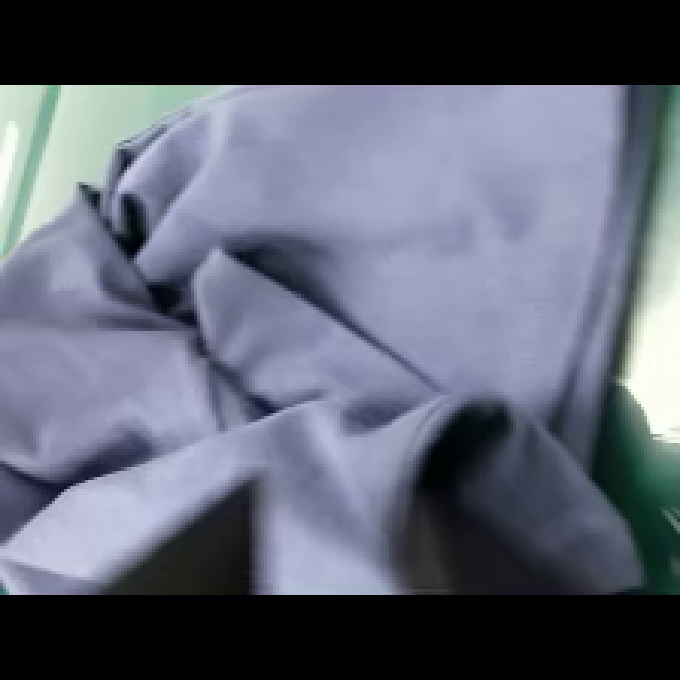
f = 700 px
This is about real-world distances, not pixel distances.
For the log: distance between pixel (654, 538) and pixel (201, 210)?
0.184 m
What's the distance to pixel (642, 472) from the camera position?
0.188 m
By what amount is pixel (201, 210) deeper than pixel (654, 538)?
0.076 m
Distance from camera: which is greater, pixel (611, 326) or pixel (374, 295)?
pixel (374, 295)
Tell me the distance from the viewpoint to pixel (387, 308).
0.229 m
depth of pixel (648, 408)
0.186 m
